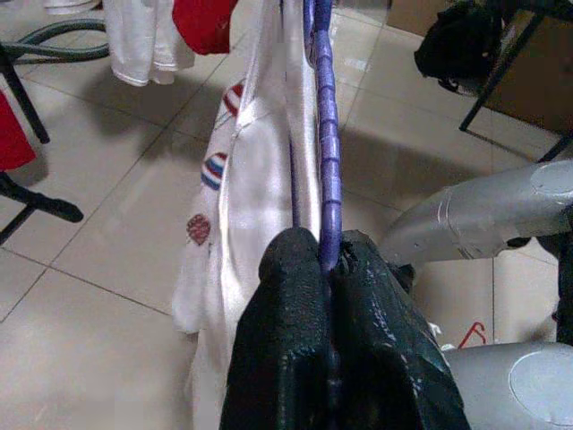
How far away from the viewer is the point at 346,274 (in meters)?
0.073

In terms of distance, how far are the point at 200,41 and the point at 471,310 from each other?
896 mm

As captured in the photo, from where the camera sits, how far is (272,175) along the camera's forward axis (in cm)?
15.8

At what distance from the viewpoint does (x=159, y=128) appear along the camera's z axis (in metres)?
1.150

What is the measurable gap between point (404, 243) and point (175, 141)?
845 millimetres

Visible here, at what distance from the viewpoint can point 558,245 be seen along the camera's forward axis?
14.98 inches

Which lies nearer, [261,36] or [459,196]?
[261,36]

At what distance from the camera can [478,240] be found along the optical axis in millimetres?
439

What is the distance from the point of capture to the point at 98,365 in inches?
30.30

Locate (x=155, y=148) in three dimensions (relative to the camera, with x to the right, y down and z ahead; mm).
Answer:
(-410, -205, 1105)

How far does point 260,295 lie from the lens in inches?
2.67

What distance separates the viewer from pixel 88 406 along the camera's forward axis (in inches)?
28.68

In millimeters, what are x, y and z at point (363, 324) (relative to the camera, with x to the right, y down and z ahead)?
(13, 18, 61)

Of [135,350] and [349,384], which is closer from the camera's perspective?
[349,384]

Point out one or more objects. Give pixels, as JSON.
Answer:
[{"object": "hanger", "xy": [322, 169]}]

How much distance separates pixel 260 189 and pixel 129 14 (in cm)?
54.9

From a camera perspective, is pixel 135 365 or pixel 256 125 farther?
pixel 135 365

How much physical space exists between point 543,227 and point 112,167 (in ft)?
3.394
